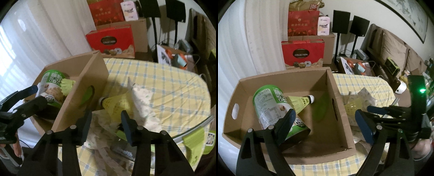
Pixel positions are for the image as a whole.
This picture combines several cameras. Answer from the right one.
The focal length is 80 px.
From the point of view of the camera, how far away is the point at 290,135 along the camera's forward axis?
11.2 centimetres

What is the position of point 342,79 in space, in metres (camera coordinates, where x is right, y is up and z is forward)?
(0.077, 0.032, 0.361)

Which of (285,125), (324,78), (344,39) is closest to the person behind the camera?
(285,125)

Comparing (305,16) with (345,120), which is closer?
(345,120)

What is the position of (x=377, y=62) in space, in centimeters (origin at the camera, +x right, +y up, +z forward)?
(53.3, 25.4, 70.3)

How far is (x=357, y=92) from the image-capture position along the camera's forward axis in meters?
0.322

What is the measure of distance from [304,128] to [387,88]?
43.8 centimetres

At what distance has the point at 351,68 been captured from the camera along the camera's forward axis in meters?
0.745

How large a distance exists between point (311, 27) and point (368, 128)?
65.6 cm

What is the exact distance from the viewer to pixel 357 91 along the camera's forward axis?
32.6 centimetres

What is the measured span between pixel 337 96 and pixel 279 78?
0.185m

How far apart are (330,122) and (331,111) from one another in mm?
37

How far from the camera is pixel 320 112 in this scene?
247mm

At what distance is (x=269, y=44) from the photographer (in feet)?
0.939

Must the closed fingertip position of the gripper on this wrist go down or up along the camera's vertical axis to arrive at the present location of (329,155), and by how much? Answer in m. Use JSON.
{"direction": "down", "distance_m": 0.073}

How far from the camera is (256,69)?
23.6cm

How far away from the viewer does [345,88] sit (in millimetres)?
330

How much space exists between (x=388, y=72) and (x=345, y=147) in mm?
665

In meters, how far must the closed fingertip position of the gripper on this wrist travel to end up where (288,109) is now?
0.083

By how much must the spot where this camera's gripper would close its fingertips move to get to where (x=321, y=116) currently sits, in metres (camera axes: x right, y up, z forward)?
(-0.011, -0.053, 0.107)

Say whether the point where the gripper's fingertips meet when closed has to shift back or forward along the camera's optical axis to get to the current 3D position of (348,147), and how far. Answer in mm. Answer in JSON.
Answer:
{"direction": "back", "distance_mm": 19}

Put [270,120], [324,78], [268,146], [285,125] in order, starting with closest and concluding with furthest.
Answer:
1. [268,146]
2. [285,125]
3. [270,120]
4. [324,78]

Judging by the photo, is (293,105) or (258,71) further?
(258,71)

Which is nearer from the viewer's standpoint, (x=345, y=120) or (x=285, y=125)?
(x=285, y=125)

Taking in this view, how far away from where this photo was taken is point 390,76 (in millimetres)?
499

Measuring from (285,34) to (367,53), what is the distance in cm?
93.5

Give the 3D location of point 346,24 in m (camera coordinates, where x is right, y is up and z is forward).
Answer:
(0.184, 0.544, 0.549)
